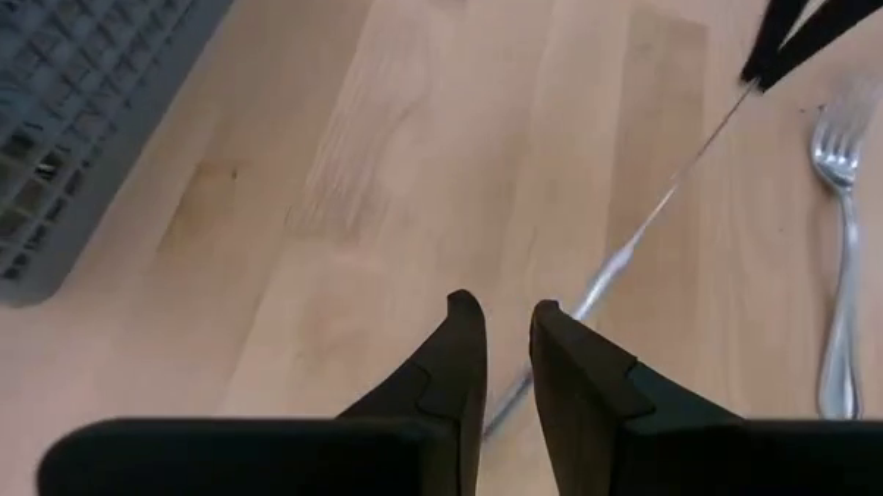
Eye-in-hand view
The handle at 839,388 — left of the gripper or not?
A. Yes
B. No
B

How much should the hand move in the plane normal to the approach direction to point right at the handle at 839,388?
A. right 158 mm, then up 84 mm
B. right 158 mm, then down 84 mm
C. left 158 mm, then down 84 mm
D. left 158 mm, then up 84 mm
B

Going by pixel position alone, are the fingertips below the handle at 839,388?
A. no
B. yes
A

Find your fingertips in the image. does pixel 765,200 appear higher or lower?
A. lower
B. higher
B

